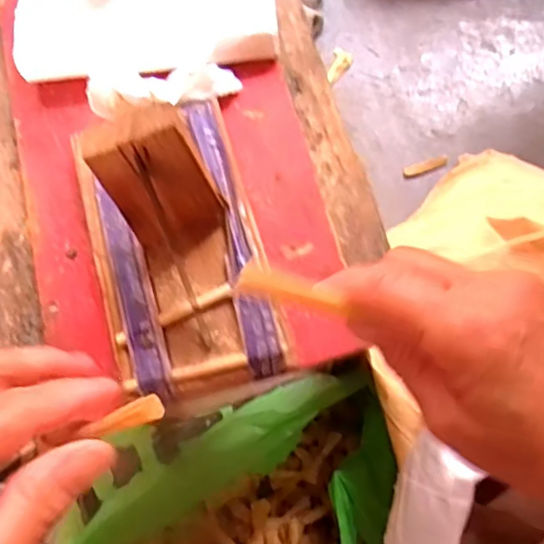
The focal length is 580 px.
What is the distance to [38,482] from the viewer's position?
0.21 metres

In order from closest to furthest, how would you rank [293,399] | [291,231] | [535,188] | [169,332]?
[169,332] < [291,231] < [293,399] < [535,188]

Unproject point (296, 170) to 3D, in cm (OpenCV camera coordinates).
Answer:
(1.4, -6.0, 33.9)

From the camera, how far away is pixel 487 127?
82.5cm

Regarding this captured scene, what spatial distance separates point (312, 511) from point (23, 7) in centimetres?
47.7

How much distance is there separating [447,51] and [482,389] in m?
0.78

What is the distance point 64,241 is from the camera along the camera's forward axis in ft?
1.09

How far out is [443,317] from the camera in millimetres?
207

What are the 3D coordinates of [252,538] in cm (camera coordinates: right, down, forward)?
(-1.7, 24.3, 52.5)

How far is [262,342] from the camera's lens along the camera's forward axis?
284 mm

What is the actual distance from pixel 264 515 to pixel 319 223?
0.33 m

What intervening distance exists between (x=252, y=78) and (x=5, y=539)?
279mm

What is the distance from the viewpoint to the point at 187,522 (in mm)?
524

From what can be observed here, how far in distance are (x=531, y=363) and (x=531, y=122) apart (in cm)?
72.6

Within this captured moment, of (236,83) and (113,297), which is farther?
(236,83)

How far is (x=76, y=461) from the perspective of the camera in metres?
0.21

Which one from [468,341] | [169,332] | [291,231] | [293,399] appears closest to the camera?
[468,341]

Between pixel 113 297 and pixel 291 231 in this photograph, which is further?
pixel 291 231

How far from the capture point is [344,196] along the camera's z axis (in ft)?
1.13

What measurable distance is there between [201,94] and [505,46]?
688 mm

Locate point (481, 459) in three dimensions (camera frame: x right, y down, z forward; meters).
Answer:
(0.078, 0.070, 0.216)

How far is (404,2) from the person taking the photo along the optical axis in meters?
0.90

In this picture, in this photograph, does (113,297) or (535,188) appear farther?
(535,188)
